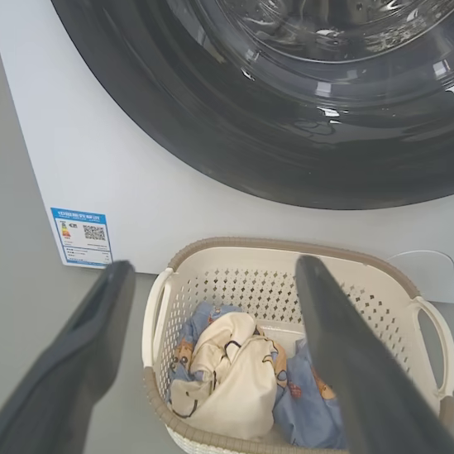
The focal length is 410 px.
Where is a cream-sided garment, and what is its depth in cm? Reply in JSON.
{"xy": [224, 403], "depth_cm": 39.3}
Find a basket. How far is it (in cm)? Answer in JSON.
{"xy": [228, 270], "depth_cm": 50.8}
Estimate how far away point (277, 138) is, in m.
0.38
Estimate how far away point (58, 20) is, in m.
0.34
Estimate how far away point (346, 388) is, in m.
0.08
